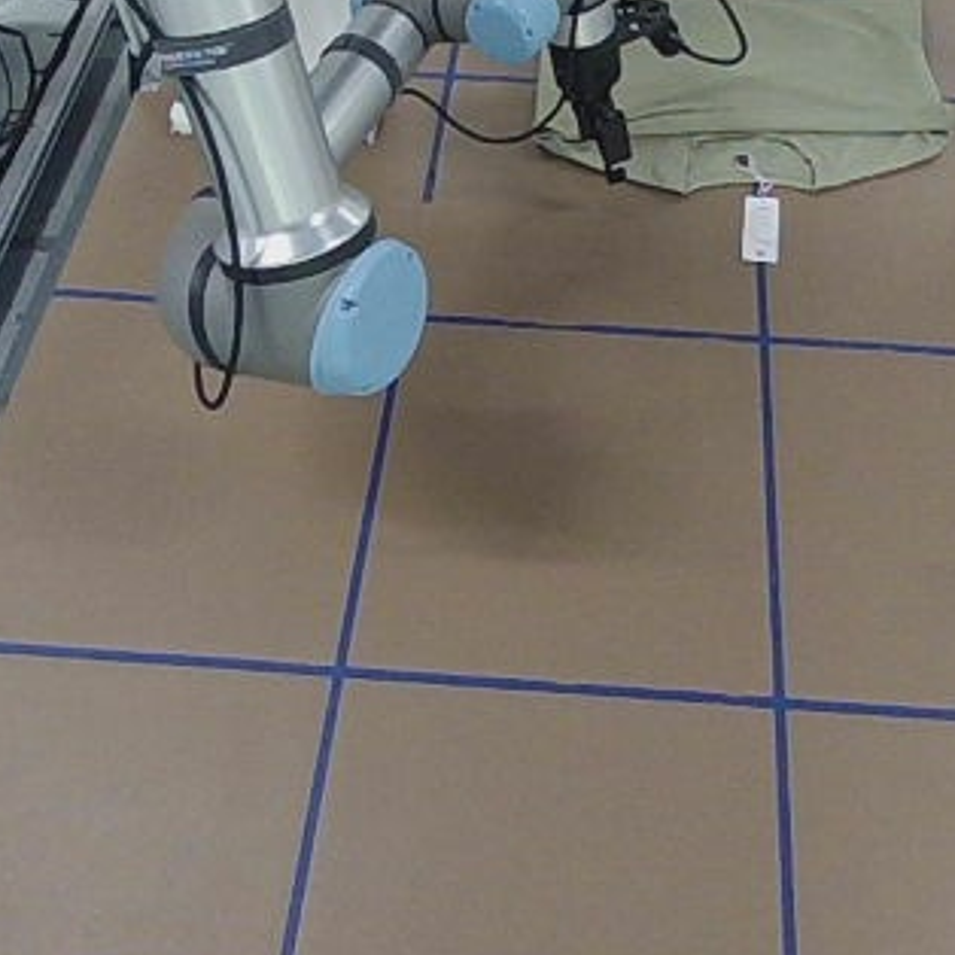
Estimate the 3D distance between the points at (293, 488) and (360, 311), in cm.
40.1
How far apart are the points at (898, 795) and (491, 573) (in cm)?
40.9
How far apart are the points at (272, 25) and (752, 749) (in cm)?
70.9
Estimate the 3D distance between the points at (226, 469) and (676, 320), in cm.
50.7
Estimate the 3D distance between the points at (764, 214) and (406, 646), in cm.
65.7
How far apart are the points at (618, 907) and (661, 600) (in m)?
0.268
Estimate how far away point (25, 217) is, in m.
2.370
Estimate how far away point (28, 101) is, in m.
2.429
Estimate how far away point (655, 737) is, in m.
0.989
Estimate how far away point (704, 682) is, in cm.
101.6
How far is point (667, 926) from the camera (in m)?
0.903
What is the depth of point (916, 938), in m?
0.896
